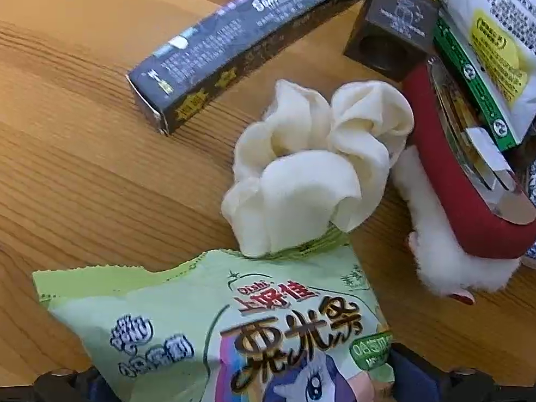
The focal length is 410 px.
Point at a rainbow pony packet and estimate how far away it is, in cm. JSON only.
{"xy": [227, 355], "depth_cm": 10.0}
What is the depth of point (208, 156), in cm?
16.3
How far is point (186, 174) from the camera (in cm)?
16.1
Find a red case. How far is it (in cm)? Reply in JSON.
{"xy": [485, 235], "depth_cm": 12.9}
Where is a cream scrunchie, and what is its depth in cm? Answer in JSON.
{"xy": [309, 166], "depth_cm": 12.3}
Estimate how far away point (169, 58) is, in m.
0.138
